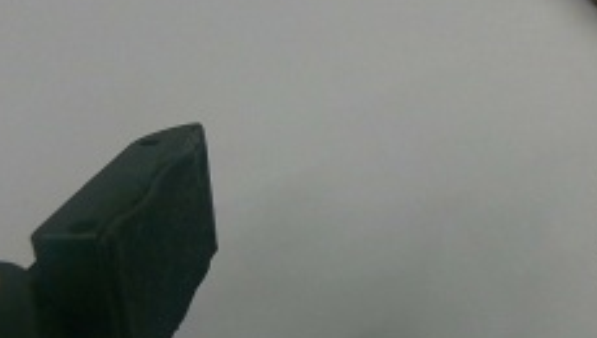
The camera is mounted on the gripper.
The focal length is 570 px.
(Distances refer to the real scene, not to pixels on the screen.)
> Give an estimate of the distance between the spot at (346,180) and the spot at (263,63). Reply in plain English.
The distance from the spot at (346,180) to the spot at (263,63) is 5.3 cm.
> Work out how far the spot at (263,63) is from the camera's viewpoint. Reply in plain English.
From the look of it, the spot at (263,63) is 18.9 cm from the camera.
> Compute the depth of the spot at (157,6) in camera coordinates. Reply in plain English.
The camera sees the spot at (157,6) at a depth of 20.7 cm.
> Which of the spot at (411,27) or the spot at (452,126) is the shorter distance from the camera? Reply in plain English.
Of the two, the spot at (411,27) and the spot at (452,126), the one nearest the camera is the spot at (452,126).
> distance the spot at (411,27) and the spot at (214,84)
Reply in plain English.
The 3D distance between the spot at (411,27) and the spot at (214,84) comes to 7.2 cm.
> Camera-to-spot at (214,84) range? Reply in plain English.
The depth of the spot at (214,84) is 18.4 cm.
